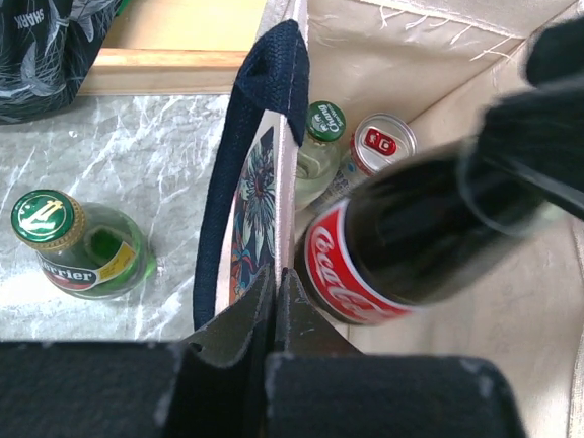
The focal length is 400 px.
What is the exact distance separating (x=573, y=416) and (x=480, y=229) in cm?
14.6

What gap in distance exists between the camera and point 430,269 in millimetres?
125

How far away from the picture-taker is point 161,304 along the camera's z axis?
35.5 centimetres

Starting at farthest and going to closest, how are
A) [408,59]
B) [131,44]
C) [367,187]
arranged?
[131,44], [408,59], [367,187]

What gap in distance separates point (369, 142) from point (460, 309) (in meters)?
0.134

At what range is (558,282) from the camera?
209 mm

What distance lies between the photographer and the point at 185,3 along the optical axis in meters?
0.419

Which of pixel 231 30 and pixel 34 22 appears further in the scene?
pixel 231 30

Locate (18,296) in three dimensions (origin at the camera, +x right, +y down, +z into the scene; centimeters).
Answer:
(-22.7, 6.5, 32.8)

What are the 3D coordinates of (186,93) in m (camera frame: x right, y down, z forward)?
(-0.106, -0.125, 0.401)

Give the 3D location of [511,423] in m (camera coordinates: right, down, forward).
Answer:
(0.017, 0.016, 0.030)

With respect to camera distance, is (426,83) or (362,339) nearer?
(426,83)

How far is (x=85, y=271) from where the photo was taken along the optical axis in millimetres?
228

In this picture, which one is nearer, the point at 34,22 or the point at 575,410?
the point at 575,410

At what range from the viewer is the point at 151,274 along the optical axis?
0.359 metres

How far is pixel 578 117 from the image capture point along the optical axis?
0.066 metres

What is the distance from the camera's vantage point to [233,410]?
5.2 cm

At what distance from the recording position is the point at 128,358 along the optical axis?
0.108 ft

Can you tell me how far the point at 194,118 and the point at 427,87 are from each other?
0.759 ft

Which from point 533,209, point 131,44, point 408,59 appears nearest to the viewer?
point 533,209

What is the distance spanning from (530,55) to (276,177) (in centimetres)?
8.2

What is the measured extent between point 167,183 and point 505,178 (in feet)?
1.080

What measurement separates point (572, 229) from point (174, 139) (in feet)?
1.089
